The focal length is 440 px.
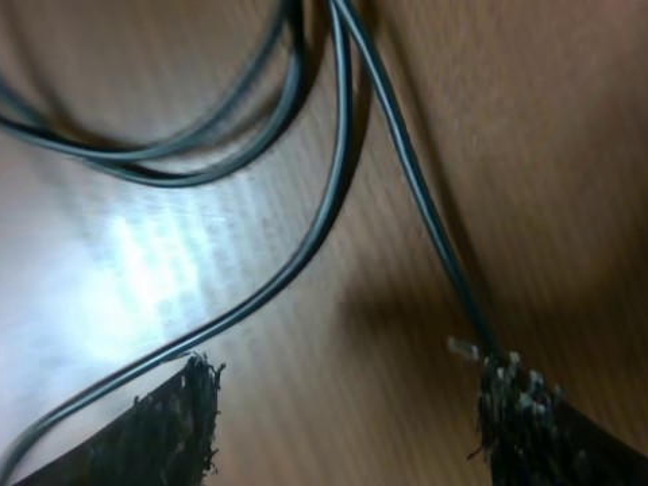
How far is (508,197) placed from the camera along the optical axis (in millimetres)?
124

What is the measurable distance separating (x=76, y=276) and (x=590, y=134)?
0.16 m

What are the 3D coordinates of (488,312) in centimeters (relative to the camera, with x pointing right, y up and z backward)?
(4.9, -2.1, -12.9)

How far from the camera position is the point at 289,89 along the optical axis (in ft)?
0.41

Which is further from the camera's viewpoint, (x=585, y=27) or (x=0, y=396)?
(x=0, y=396)

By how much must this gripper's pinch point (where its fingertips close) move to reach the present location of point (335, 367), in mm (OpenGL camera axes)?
(1, -5, -43)

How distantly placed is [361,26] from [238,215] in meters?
0.06

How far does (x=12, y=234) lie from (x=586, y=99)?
0.18 m

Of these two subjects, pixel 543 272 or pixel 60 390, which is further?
pixel 60 390

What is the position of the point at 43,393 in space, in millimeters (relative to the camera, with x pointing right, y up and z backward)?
(-96, -52, -152)

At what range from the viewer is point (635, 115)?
0.12 m

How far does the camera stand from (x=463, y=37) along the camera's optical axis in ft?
0.39

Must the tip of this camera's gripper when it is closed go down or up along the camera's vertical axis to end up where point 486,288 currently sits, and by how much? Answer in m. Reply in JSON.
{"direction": "up", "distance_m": 0.021}

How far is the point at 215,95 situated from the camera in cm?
13.1

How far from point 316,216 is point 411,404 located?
6.5 centimetres

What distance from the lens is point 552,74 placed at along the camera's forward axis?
11.8 centimetres

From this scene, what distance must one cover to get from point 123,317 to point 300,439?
7.0cm

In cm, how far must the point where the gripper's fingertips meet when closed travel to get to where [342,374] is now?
4.3

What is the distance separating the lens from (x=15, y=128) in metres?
0.14

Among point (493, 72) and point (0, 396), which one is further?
point (0, 396)

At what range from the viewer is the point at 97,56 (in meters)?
0.13

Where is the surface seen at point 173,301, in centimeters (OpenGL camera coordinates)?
(-4.8, -1.9, -14.2)

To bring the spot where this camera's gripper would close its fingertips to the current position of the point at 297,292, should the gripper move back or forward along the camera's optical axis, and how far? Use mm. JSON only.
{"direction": "forward", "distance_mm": 41}

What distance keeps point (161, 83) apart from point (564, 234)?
12.7 centimetres

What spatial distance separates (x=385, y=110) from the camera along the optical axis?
0.401 ft
